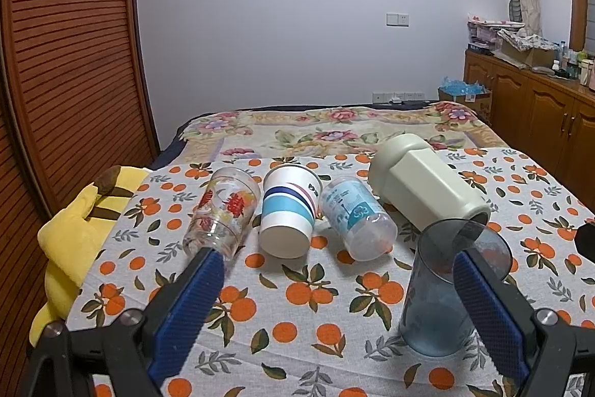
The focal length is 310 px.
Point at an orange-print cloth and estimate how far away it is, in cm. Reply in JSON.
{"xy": [322, 388], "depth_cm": 18.9}
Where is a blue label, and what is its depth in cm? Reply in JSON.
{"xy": [356, 217], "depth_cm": 29.5}
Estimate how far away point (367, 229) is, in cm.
29.0
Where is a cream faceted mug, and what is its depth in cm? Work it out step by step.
Location: (426, 187)
Opposite edges: (403, 215), (449, 165)
Span in pixels = sqrt((449 - 403)^2 + (215 - 165)^2) = 68 px
Actual span ≈ 7.4 cm
Distance from the camera = focal length * actual span / span in pixels = 310 * 7.4 / 68 = 33.7 cm
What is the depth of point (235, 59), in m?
2.047
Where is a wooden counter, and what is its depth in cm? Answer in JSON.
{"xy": [571, 113], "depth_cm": 127.3}
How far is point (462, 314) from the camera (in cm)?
17.6
